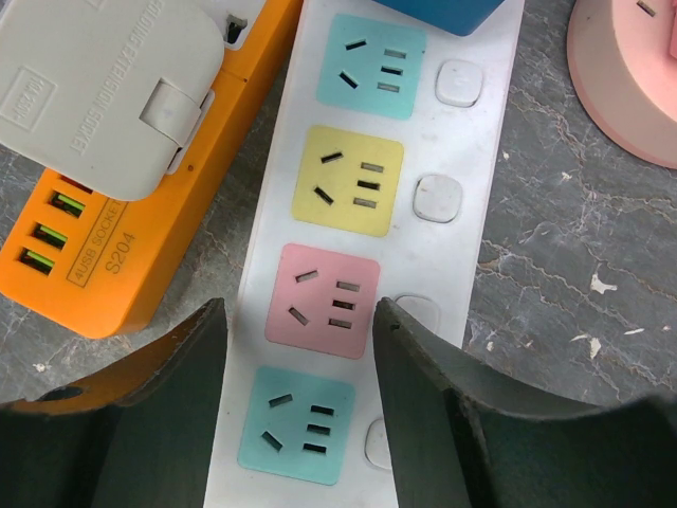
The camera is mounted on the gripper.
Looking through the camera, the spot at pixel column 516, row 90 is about 19.7 cm away.
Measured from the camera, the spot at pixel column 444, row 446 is 7.7 cm away.
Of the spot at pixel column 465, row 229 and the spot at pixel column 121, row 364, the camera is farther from the spot at pixel column 465, row 229.
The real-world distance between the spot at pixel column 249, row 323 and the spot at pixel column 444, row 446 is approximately 8.9 cm.
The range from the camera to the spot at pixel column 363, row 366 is 15.4 cm.
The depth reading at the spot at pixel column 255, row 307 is 15.2 cm.
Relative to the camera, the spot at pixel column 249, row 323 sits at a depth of 15.2 cm.
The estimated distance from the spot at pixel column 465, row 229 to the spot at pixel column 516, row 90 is 7.7 cm.
